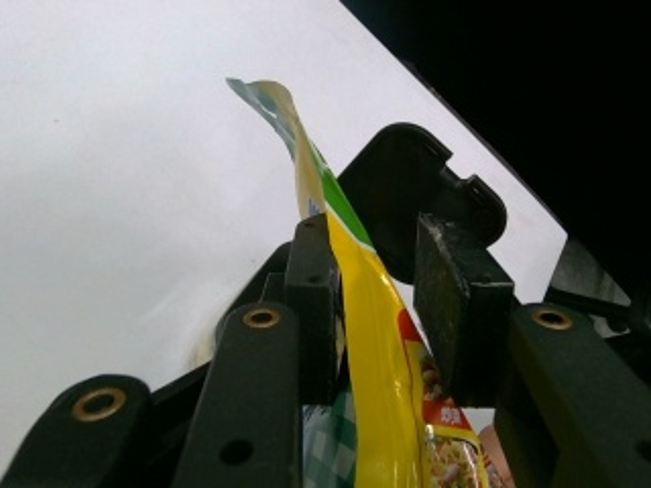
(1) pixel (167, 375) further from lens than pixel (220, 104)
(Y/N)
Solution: N
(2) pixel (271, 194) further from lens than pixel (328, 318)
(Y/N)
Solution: Y
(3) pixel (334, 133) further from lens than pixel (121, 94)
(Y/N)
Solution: Y
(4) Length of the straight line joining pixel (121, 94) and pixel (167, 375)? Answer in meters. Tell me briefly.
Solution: Around 0.195 meters, point to point.
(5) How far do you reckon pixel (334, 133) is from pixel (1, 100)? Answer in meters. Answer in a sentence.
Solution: They're about 0.237 meters apart.
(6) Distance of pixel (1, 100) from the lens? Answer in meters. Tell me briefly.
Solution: Estimated at 0.273 meters.
